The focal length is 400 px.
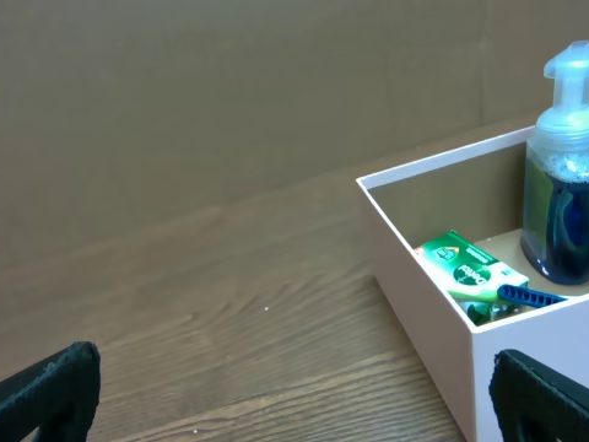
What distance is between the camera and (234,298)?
40.7cm

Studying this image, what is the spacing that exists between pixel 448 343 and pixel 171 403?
22.0cm

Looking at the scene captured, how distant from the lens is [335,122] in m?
0.589

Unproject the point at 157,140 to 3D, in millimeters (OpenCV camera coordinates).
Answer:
(-192, -113, 562)

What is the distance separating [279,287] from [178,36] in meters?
0.345

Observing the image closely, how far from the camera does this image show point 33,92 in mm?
511

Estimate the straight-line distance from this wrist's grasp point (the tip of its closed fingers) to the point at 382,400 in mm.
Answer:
202

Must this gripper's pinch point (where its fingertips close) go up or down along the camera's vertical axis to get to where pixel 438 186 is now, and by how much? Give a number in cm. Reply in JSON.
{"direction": "up", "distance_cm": 6.4}

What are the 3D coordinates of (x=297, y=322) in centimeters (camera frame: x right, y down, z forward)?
(0.3, 9.0, 35.4)

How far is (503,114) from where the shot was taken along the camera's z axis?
627mm

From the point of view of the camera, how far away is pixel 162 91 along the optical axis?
533 millimetres

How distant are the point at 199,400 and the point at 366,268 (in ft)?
0.632

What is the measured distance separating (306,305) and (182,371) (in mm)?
122

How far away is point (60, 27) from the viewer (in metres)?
0.482

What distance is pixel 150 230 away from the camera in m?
0.608

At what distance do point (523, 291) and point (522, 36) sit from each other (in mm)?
473

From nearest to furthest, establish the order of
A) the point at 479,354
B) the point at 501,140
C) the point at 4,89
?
the point at 479,354, the point at 501,140, the point at 4,89

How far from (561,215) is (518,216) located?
0.309 feet

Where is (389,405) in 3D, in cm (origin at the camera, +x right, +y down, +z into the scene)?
(6.3, 12.3, 26.4)

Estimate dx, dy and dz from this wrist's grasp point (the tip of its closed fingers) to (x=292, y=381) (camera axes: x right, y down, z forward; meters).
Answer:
(-0.002, 0.087, 0.206)

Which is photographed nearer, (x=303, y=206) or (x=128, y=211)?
(x=303, y=206)

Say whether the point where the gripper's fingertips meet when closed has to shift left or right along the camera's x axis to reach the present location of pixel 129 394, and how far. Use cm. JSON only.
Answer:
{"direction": "left", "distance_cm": 13.7}

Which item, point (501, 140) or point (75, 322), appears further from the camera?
point (75, 322)

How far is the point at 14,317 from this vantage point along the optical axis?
48.7 centimetres

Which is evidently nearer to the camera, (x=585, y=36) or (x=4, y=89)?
(x=4, y=89)

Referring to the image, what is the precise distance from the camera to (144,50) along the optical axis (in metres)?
0.508

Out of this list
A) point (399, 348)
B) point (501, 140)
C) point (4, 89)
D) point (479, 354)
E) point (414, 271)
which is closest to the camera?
point (479, 354)
